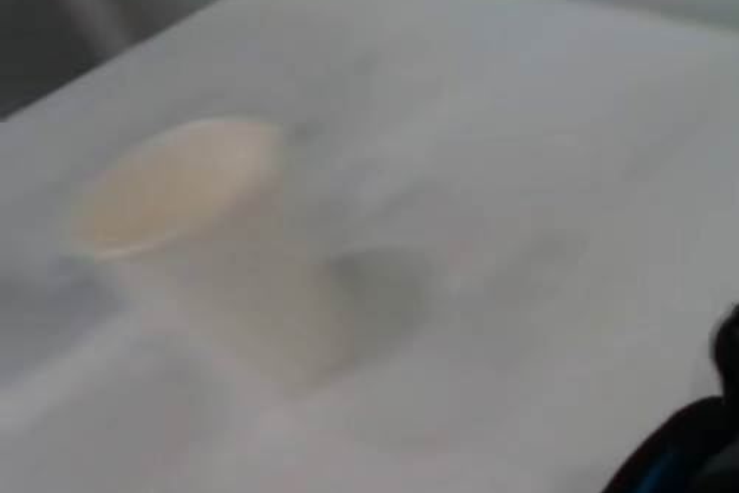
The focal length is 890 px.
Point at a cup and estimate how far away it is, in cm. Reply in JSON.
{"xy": [211, 232], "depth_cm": 25.6}
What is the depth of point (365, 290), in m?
0.354
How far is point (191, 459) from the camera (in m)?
0.311
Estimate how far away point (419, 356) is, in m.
0.317
